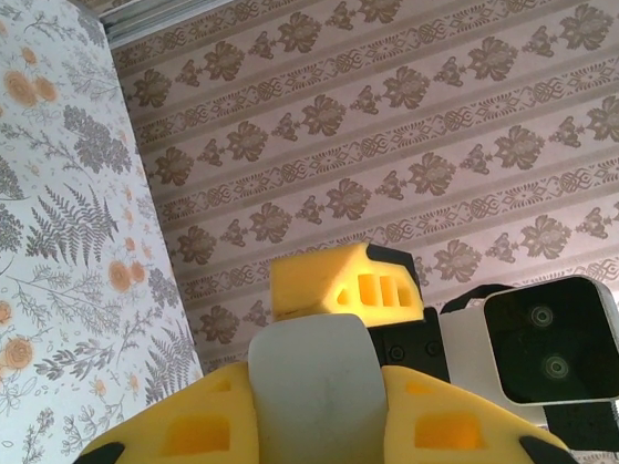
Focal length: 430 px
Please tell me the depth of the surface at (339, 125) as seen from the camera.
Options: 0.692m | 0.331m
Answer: 0.692m
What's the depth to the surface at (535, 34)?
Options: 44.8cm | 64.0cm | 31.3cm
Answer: 64.0cm
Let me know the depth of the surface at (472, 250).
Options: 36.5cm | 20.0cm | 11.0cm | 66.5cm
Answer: 66.5cm
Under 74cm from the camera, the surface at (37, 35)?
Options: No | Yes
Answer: Yes
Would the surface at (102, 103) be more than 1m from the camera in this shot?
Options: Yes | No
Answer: No
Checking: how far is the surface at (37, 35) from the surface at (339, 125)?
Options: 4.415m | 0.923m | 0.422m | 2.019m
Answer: 0.422m
